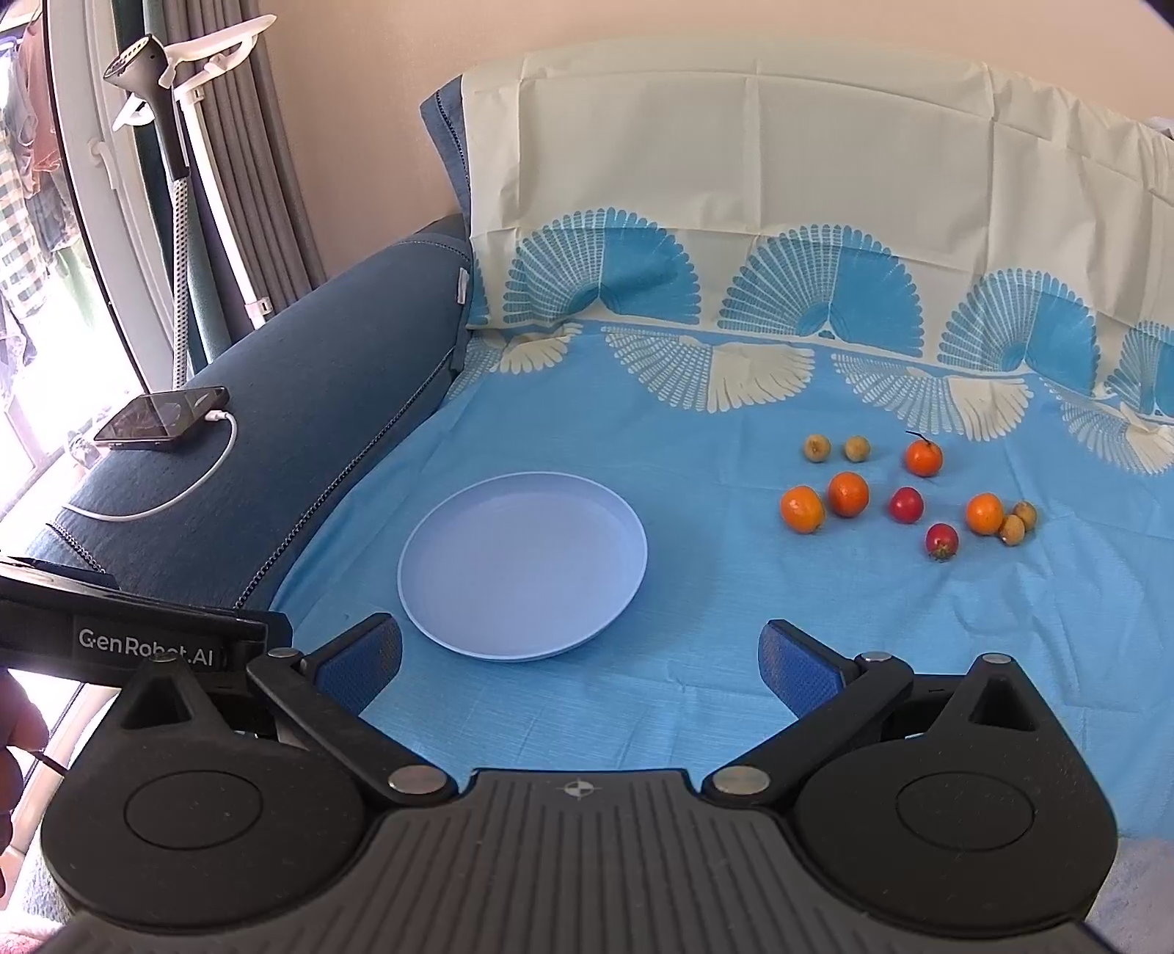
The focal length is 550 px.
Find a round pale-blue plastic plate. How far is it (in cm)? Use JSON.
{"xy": [519, 568], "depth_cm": 42.8}
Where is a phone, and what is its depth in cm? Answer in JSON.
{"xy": [152, 422], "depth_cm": 36.4}
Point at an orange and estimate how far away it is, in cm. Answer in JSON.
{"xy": [800, 508], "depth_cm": 42.1}
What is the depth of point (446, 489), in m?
0.52
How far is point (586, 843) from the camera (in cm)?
4.8
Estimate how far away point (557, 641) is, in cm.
37.0
